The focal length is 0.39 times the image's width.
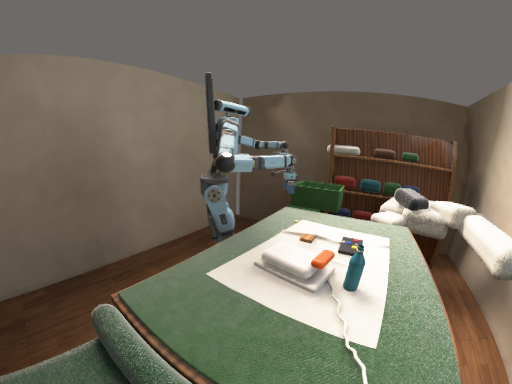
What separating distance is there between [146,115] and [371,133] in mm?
2837

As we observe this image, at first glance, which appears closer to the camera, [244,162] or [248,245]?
[244,162]

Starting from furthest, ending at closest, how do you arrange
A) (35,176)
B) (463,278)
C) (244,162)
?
(463,278) → (35,176) → (244,162)

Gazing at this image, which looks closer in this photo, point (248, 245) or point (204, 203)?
point (248, 245)

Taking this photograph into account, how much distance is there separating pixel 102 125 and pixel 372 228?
280.8cm

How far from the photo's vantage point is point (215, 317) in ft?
1.815

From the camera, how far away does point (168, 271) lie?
2.563 feet

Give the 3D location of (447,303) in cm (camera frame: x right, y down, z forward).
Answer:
(202.4, 117.8, 115.5)

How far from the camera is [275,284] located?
0.752 m

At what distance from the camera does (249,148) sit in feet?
12.257

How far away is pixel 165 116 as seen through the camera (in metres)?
2.365

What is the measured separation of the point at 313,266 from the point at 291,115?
298.6cm

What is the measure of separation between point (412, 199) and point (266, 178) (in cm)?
255.1

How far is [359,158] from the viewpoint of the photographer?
88.41 inches

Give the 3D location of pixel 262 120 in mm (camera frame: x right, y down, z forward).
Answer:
(120, -1315, 3502)

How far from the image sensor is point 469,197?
168.2 cm

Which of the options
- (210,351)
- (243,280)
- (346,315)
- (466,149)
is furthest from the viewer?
(466,149)

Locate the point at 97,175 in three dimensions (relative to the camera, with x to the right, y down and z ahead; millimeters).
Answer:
(-1739, -181, 1697)

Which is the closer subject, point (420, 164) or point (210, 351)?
point (210, 351)

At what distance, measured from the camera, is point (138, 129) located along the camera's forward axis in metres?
2.061

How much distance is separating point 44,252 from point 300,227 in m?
2.547

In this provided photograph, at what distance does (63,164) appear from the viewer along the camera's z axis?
1325mm

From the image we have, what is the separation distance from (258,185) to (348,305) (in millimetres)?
3219
